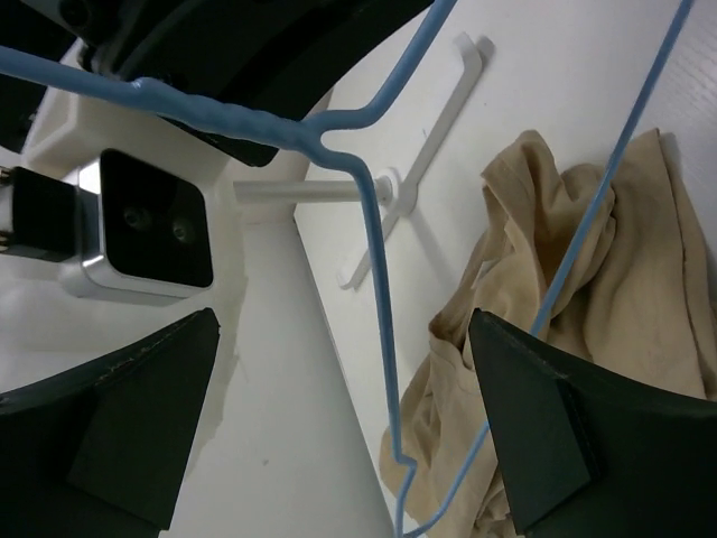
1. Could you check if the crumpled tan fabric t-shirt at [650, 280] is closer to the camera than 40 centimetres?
yes
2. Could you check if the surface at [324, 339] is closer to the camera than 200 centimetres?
yes
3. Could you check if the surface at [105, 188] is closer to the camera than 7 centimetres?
no
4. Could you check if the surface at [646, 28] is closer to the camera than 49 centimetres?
yes
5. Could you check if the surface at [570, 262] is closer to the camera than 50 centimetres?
yes
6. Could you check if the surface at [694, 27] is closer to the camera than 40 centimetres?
yes
